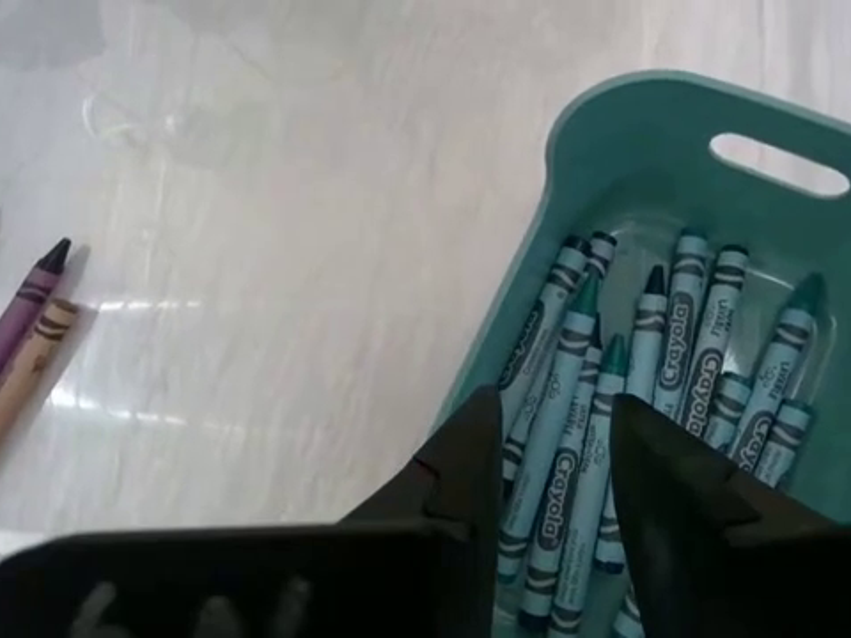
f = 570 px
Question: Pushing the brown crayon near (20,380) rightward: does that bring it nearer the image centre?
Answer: yes

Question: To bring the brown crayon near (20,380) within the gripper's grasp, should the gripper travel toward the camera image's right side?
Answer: no

